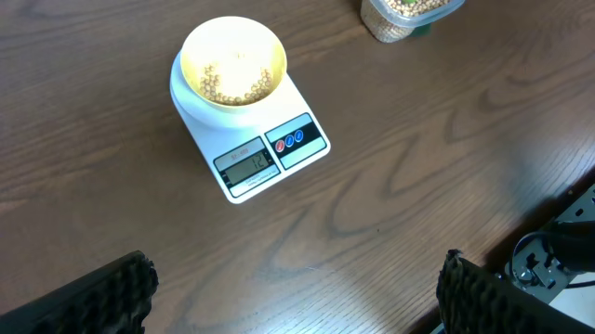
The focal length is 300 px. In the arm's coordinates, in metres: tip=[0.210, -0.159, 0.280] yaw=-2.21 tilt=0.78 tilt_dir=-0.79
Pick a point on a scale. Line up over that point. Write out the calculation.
Scale: pixel (258, 147)
Where the gripper would land: (263, 266)
Error right in the image ≈ -0.013 m
Error up in the image ≈ 0.143 m
Image right, in the arm's axes = (cos(yaw), sin(yaw)) = (cos(-2.21), sin(-2.21)) = (-0.597, -0.803)
Image up, in the arm's axes = (-sin(yaw), cos(yaw)) = (0.803, -0.597)
Move = error right × image right + error up × image up = -0.013 × (-0.597, -0.803) + 0.143 × (0.803, -0.597) = (0.123, -0.075) m
Goal = tip + move = (0.210, -0.159) + (0.123, -0.075) = (0.333, -0.234) m
Distance to move = √(0.123² + (-0.075)²) = 0.144 m
Lined up before moving (within 0.02 m)? 0.144 ≥ 0.02, so no
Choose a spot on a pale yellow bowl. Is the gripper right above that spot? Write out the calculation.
Pale yellow bowl: pixel (230, 33)
Where the gripper would land: (263, 266)
Error right in the image ≈ -0.056 m
Error up in the image ≈ 0.270 m
Image right, in the arm's axes = (cos(yaw), sin(yaw)) = (cos(-2.21), sin(-2.21)) = (-0.597, -0.803)
Image up, in the arm's axes = (-sin(yaw), cos(yaw)) = (0.803, -0.597)
Move = error right × image right + error up × image up = -0.056 × (-0.597, -0.803) + 0.270 × (0.803, -0.597) = (0.250, -0.116) m
Goal = tip + move = (0.210, -0.159) + (0.250, -0.116) = (0.460, -0.275) m
Distance to move = √(0.250² + (-0.116)²) = 0.276 m
Lined up (within 0.02 m)? 0.276 ≥ 0.02, so no
